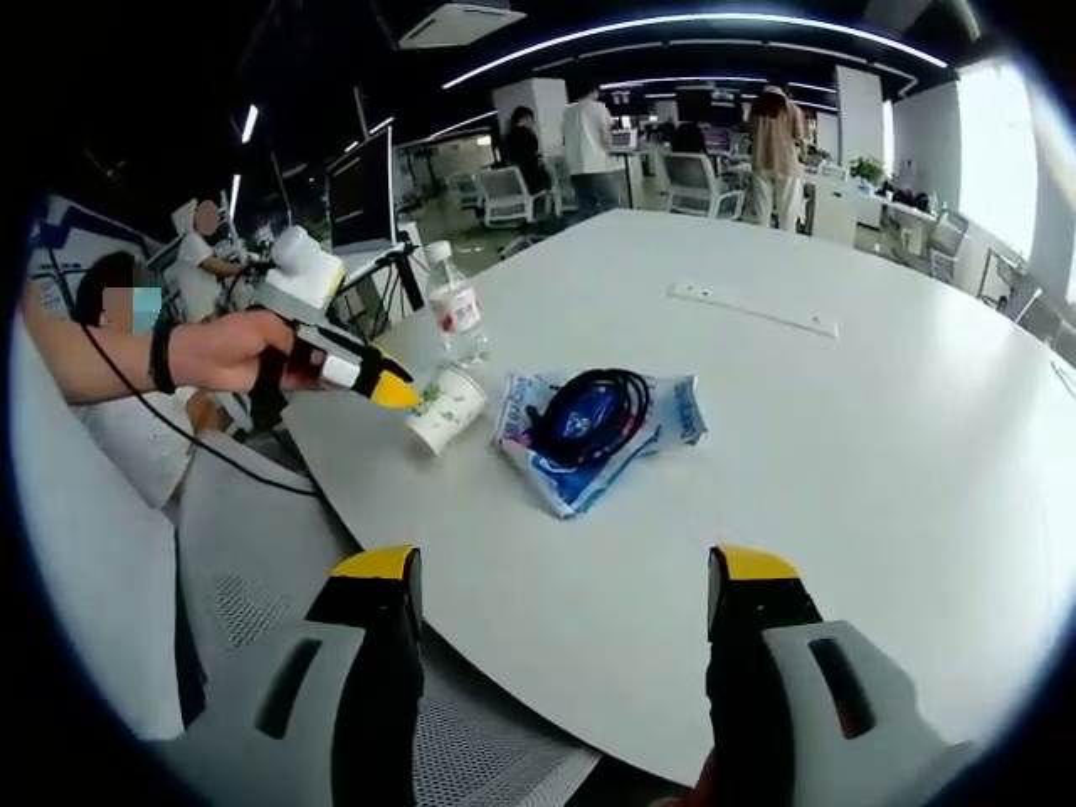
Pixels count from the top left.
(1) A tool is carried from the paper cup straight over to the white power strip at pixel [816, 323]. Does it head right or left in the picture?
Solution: right
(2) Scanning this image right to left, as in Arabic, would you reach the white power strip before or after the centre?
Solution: before
